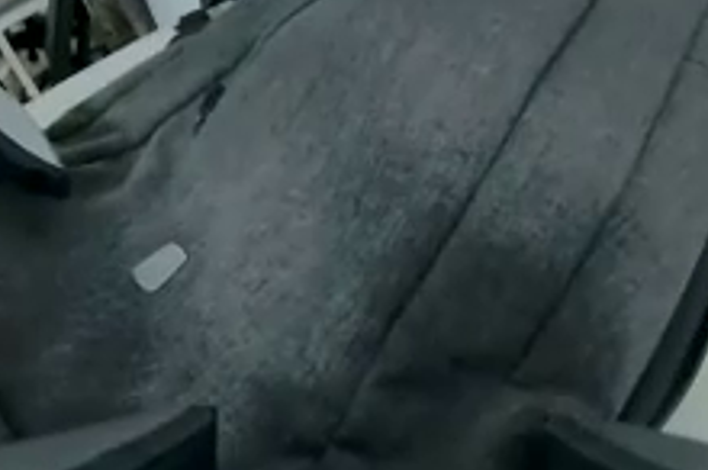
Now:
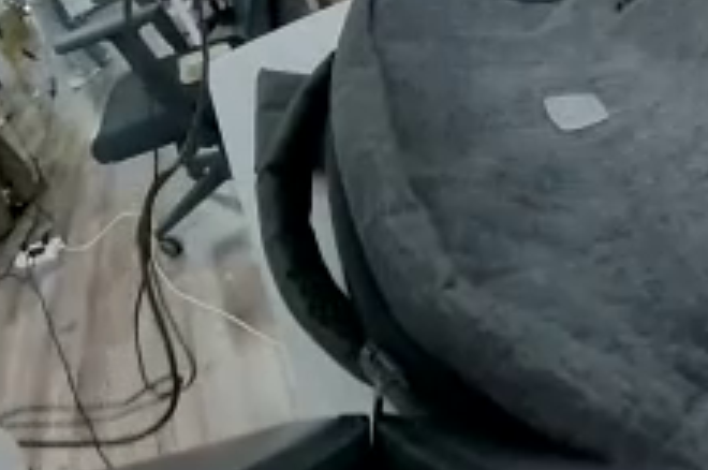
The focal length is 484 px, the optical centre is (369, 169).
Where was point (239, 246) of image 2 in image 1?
hidden
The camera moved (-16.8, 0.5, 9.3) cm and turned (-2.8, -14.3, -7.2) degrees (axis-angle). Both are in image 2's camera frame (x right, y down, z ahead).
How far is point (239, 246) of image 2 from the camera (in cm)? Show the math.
Match in image 1: hidden, so can't triangulate
Depth ~ 143.4 cm
